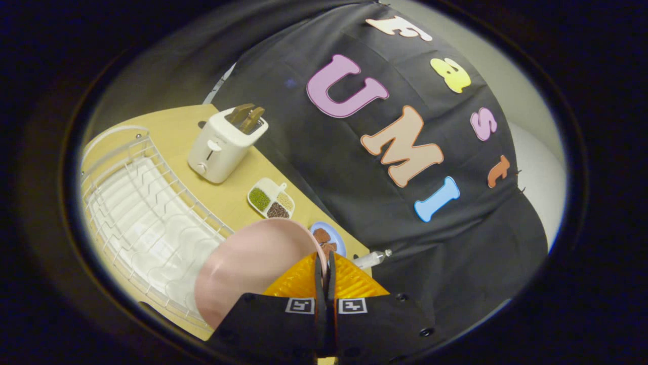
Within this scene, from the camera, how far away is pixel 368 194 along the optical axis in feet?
2.60

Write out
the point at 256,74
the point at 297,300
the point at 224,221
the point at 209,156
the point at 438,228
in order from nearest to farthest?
the point at 297,300 < the point at 209,156 < the point at 224,221 < the point at 256,74 < the point at 438,228

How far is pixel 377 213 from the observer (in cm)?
82.5

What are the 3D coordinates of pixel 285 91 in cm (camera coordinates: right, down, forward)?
(-18.4, -49.8, 60.0)

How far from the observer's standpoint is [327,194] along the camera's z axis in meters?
0.82

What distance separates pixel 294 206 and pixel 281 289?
20.02 inches

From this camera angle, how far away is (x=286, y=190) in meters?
0.62

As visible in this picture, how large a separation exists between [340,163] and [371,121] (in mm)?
259

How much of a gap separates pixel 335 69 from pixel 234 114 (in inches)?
20.50

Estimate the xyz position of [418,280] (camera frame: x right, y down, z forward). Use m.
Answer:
(0.592, 0.674, 0.797)

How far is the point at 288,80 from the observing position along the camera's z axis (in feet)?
1.87

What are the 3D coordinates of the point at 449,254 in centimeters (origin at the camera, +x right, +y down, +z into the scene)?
(78.5, 48.1, 76.7)

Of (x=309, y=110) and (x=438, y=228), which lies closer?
(x=309, y=110)

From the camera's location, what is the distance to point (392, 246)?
0.89 meters

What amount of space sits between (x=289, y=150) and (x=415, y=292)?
122.0 cm

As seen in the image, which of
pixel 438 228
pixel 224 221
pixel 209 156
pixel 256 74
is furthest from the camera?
pixel 438 228

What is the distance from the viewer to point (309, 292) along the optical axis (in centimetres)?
7.6

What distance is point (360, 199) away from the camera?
811 mm

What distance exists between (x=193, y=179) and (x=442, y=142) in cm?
99.7

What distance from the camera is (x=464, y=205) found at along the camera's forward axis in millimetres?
742

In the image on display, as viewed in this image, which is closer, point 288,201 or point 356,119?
point 288,201

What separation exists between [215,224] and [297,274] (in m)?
0.31
